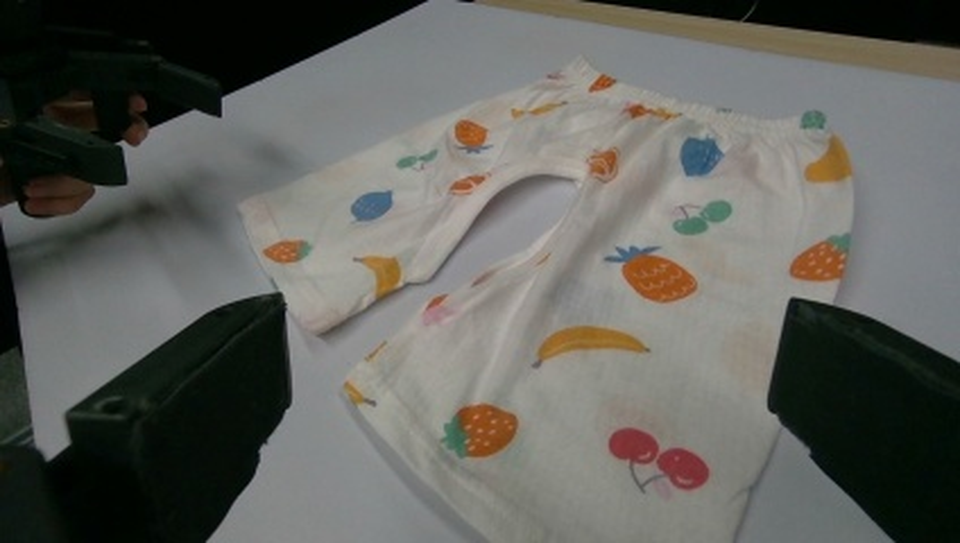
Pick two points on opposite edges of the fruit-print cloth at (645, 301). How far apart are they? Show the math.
Real size ≈ 23.2 cm
Edge pixels: (368, 422), (852, 211)
Size in the image = √((852 − 368)² + (422 − 211)²) = 528 px
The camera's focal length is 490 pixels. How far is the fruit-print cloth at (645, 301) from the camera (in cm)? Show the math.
Depth = focal length × real size ÷ size in the image = 490 × 23.2 ÷ 528 = 21.5 cm
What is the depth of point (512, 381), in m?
0.20
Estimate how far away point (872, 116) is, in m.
0.28
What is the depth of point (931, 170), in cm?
24.3
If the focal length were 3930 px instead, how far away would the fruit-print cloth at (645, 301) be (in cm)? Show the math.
Depth = focal length × real size ÷ size in the image = 3930 × 23.2 ÷ 528 = 172.7 cm
